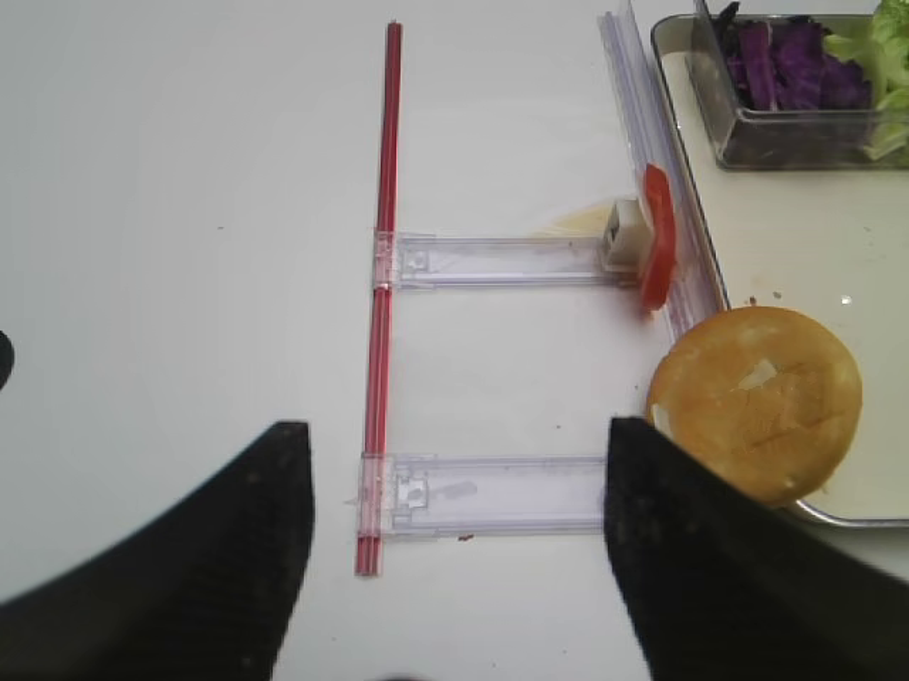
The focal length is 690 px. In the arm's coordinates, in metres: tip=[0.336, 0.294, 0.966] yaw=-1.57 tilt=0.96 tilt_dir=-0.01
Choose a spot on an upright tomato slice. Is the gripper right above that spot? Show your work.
Upright tomato slice: pixel (654, 256)
Going straight down, the gripper lands at: (446, 647)
Gap right in the image ≈ 0.103 m
Gap up in the image ≈ 0.171 m
Image right, in the arm's axes = (cos(yaw), sin(yaw)) = (cos(-1.57), sin(-1.57)) = (0.001, -1.000)
Image up, in the arm's axes = (-sin(yaw), cos(yaw)) = (1.000, 0.001)
Move = gap right × image right + gap up × image up = 0.103 × (0.001, -1.000) + 0.171 × (1.000, 0.001) = (0.171, -0.103) m
Target = tip + move = (0.336, 0.294) + (0.171, -0.103) = (0.507, 0.191) m
Length of the move = √(0.171² + (-0.103)²) = 0.200 m
Lined up (within 0.02 m)? 0.200 ≥ 0.02, so no
